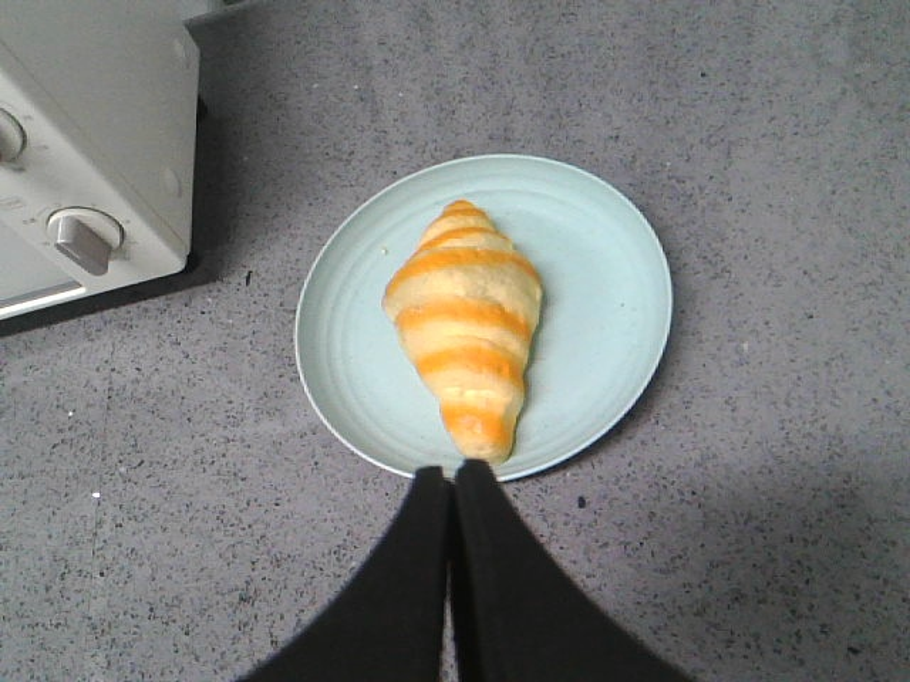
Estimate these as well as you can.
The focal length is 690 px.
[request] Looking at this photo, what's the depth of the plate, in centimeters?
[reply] 38.9 cm
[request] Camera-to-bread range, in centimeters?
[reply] 34.0 cm
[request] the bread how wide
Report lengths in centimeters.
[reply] 7.3 cm
